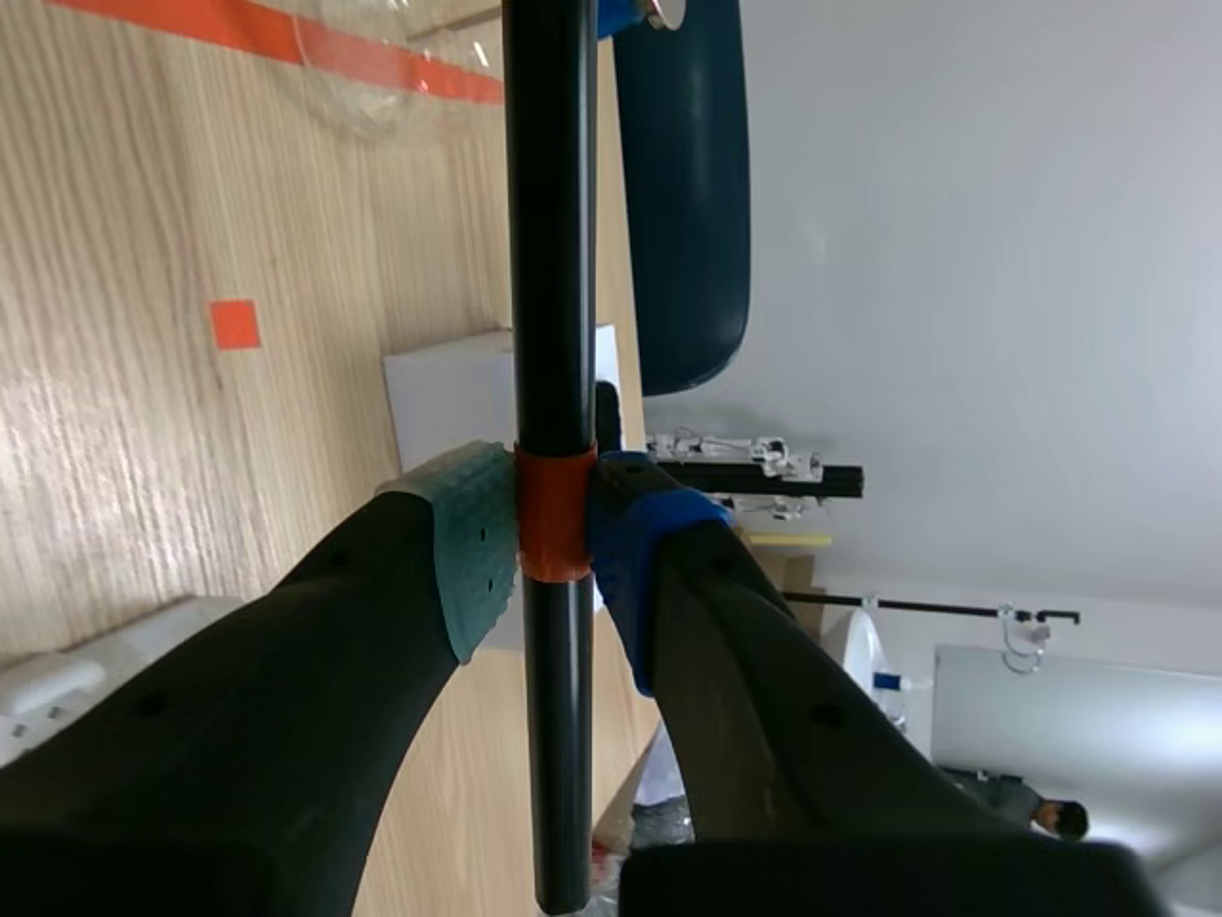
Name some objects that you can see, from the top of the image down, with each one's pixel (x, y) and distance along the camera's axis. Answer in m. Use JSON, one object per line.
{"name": "black metal pole", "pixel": [548, 44], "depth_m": 0.096}
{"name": "clear plastic bag", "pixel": [407, 71], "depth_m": 0.376}
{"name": "dark blue chair", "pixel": [682, 113], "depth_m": 0.641}
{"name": "white box", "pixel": [445, 396], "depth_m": 0.354}
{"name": "white power strip", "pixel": [42, 694], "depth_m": 0.213}

